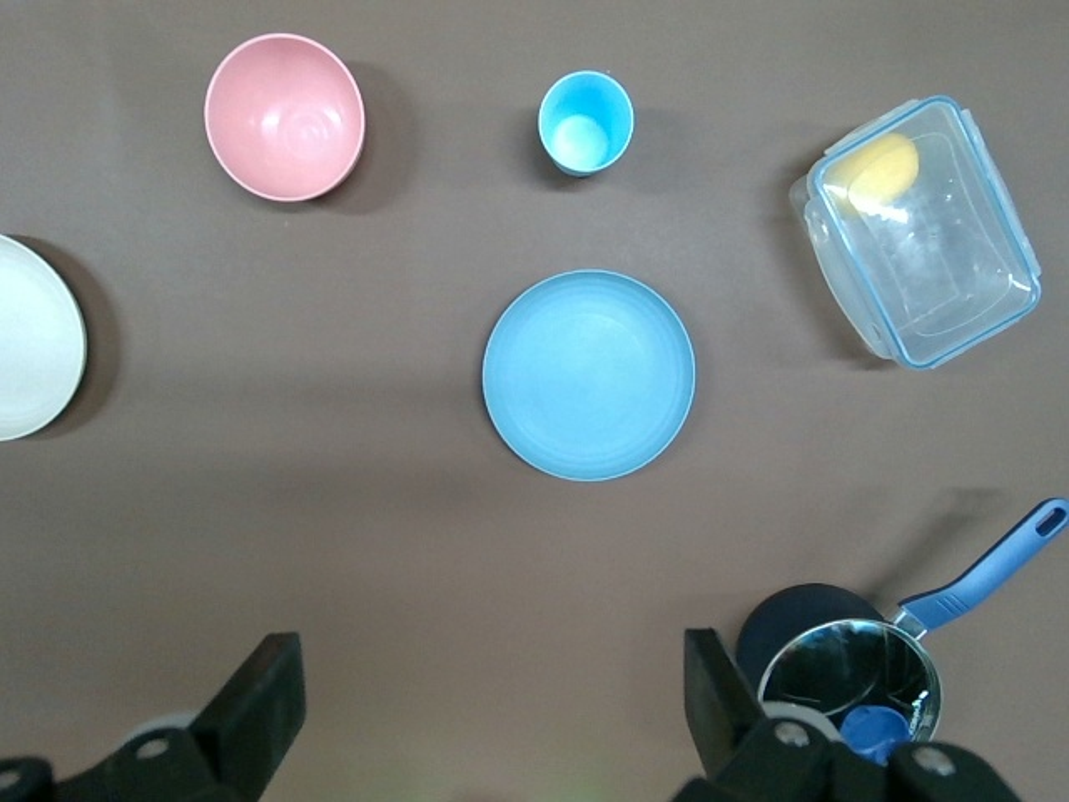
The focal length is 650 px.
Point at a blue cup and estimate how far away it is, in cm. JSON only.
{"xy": [585, 116], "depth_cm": 58.3}
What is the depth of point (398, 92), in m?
0.590
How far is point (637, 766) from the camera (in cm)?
69.4
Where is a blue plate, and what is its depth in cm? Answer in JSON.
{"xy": [588, 366], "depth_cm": 62.7}
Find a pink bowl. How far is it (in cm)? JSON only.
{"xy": [284, 107], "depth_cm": 57.9}
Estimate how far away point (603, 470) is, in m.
0.629
